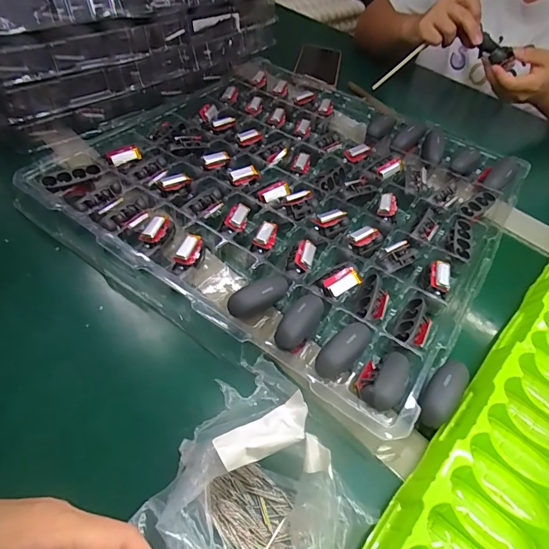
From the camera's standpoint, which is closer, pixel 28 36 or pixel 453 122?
pixel 28 36

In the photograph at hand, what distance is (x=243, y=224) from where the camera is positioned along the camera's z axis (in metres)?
0.43

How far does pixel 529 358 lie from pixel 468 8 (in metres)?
0.47

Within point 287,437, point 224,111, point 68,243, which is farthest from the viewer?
point 224,111

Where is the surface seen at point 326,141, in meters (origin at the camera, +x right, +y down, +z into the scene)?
(0.073, -0.187, 0.555)

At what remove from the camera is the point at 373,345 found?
342mm

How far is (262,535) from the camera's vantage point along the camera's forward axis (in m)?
0.27

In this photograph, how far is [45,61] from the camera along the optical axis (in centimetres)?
45.5

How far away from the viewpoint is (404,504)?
0.27m

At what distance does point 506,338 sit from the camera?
0.36 metres

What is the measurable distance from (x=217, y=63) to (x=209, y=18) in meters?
0.07

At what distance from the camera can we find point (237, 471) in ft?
0.95

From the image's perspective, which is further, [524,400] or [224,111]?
[224,111]

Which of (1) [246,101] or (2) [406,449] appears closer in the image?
(2) [406,449]

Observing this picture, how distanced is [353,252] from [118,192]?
26.9 centimetres

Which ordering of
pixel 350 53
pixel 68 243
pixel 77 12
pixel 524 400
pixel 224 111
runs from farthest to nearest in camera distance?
pixel 350 53
pixel 224 111
pixel 77 12
pixel 68 243
pixel 524 400

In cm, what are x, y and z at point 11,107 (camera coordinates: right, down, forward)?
(-31.6, -20.1, 47.7)

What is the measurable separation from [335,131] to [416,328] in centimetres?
33.1

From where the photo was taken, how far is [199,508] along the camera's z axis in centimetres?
26.3

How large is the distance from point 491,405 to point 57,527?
29.2 cm

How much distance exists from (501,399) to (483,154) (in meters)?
0.36

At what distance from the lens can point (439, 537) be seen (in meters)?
0.27

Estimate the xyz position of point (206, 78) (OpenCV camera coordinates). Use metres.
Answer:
(-0.111, -0.321, 0.650)
